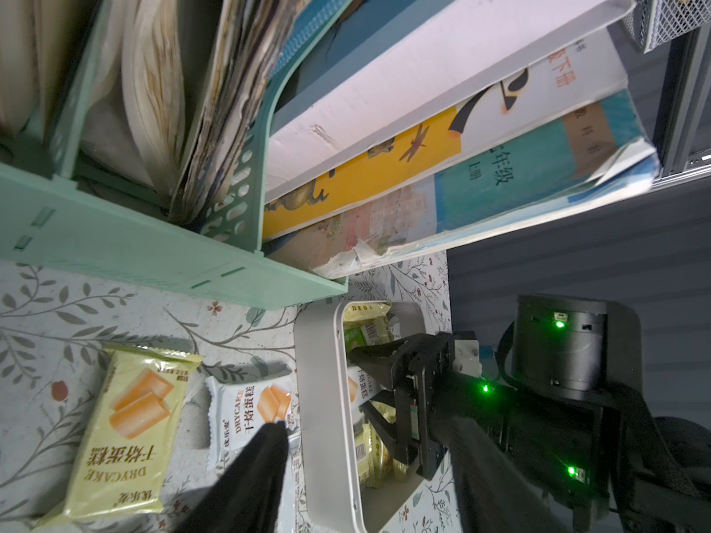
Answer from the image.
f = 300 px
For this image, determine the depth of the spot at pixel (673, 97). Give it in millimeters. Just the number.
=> 456
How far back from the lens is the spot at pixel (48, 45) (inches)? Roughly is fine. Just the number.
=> 5
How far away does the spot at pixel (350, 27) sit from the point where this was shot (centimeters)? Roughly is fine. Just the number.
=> 17
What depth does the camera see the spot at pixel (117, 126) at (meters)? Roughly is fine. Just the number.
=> 0.16
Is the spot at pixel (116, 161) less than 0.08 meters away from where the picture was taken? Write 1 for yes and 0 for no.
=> 0
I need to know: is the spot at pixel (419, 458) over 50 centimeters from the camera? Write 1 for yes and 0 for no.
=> 0
